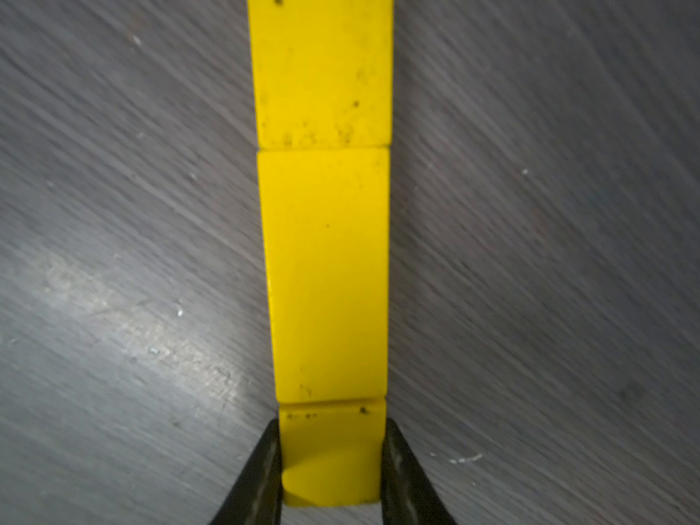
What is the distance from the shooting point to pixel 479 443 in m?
0.102

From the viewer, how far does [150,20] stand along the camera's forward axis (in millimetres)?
70

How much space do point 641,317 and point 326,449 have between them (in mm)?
106

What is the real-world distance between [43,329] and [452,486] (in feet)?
0.456

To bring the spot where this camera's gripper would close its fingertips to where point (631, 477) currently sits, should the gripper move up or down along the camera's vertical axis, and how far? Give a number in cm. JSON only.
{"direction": "down", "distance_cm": 2.2}

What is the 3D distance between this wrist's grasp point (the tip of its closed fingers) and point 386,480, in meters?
0.020

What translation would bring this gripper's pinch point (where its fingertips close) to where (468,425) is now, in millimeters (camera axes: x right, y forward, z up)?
(43, 5, 0)

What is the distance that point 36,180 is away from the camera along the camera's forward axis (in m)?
0.074

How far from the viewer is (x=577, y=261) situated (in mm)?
92

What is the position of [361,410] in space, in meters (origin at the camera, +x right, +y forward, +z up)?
(0.003, 0.079, -0.037)

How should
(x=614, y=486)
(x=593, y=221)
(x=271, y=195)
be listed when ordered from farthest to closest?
(x=614, y=486), (x=593, y=221), (x=271, y=195)

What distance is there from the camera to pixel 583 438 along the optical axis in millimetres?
106

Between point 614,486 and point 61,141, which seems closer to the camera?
point 61,141

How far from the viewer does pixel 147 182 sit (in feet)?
0.251

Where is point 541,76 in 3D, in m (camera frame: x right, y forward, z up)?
(0.051, 0.081, 0.046)

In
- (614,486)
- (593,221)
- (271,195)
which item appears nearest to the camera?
(271,195)

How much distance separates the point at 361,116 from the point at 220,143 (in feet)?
0.125

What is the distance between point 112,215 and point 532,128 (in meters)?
0.117

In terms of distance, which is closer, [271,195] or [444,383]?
[271,195]

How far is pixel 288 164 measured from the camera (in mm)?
66

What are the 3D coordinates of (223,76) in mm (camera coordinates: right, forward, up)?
(-32, 74, 44)

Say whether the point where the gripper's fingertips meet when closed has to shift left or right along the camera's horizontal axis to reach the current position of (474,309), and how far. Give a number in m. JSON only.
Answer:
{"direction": "right", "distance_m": 0.041}

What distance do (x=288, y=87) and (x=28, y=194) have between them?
0.247ft

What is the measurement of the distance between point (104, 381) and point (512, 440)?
0.134 m

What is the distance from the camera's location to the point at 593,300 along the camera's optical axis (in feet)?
0.313

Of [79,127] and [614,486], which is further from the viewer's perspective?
[614,486]

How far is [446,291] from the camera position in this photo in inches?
3.55
